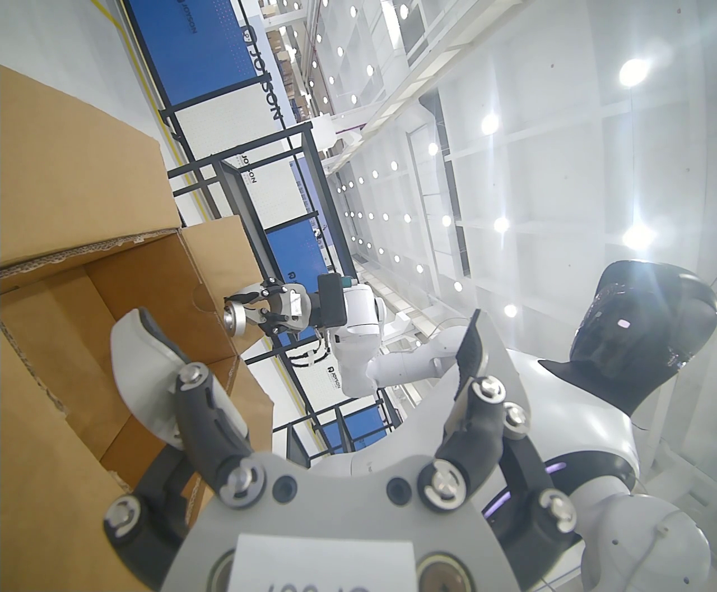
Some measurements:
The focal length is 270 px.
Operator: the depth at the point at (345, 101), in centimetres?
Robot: 671.3 centimetres
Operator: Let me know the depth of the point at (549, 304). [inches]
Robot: 176.6 inches
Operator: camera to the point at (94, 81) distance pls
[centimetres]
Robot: 152.8 centimetres
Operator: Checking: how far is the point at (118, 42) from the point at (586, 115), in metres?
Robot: 5.047 metres
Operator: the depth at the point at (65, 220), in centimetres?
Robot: 17.8 centimetres
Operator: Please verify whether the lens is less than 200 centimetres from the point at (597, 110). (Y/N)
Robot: N
